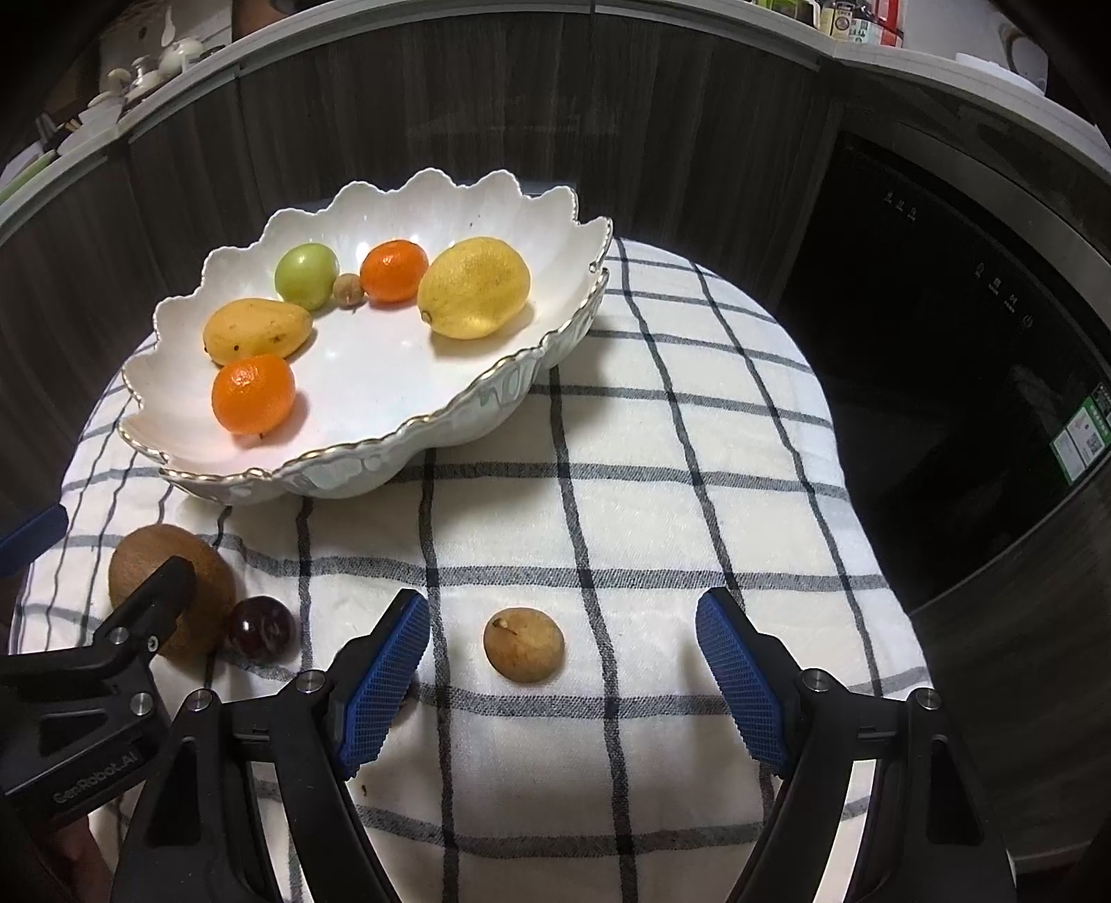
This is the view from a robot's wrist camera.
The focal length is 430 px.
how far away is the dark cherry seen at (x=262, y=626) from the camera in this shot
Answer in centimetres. Close to 12.1 cm.
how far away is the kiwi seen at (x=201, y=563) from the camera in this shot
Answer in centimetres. Close to 12.0 cm.
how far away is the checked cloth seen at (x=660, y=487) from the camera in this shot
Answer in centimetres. Close to 19.0 cm.
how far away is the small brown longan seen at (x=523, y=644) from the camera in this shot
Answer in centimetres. Close to 12.7 cm.
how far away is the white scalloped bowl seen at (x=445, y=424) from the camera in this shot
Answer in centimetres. Close to 13.4 cm.
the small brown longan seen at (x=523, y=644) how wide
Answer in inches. My estimate is 1.0 in.
